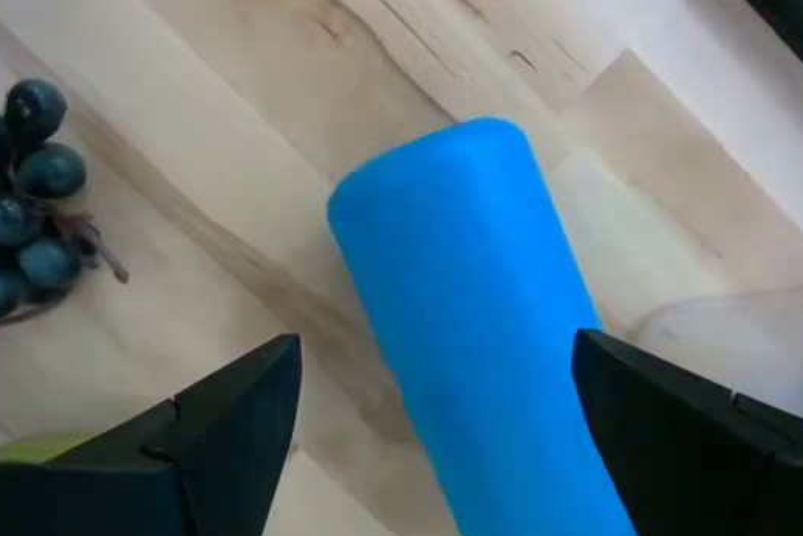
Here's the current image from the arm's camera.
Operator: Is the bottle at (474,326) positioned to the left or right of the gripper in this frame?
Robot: Hmm, right.
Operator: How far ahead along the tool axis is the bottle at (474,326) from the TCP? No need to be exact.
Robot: That'd be 0.04 meters.
